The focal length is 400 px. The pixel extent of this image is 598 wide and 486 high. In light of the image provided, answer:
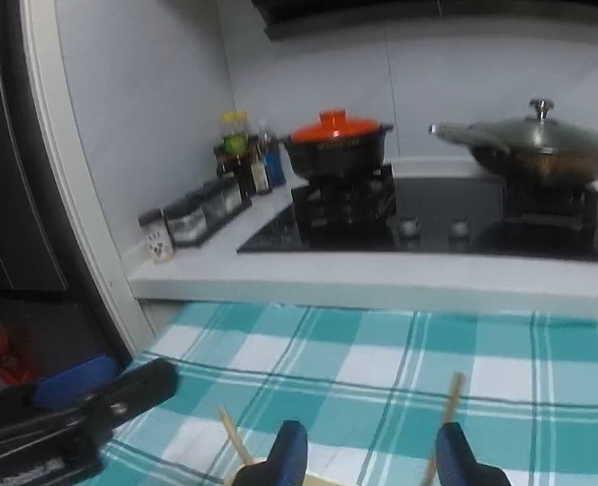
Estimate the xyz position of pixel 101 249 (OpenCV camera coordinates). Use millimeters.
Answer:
(-410, -5, 757)

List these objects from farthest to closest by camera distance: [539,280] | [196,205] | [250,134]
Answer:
1. [250,134]
2. [196,205]
3. [539,280]

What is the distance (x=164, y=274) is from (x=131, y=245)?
122 millimetres

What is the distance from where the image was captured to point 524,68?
0.810 meters

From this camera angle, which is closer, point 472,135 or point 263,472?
point 263,472

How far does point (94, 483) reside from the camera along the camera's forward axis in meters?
0.400

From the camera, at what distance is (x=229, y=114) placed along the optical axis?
108.0 cm

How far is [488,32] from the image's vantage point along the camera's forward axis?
0.813m

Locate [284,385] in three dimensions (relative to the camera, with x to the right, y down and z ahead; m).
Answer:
(-0.022, 0.182, 0.494)

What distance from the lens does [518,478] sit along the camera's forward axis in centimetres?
28.8

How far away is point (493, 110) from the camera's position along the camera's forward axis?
2.933 ft

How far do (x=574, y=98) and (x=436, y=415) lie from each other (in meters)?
0.865

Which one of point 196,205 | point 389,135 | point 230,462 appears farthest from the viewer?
point 389,135

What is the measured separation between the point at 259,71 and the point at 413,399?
100.6 cm

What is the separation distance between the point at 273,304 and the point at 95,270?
39.4cm

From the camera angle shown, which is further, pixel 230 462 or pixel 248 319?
pixel 248 319

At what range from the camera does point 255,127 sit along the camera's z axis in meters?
1.177

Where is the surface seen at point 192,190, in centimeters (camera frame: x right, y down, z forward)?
(-27.7, -14.3, 101.6)

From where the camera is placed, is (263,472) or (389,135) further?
(389,135)

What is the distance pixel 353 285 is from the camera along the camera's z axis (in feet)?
1.938

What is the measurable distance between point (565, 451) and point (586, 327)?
218 millimetres

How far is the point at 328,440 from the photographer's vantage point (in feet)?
1.302

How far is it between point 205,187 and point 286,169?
32.1 centimetres
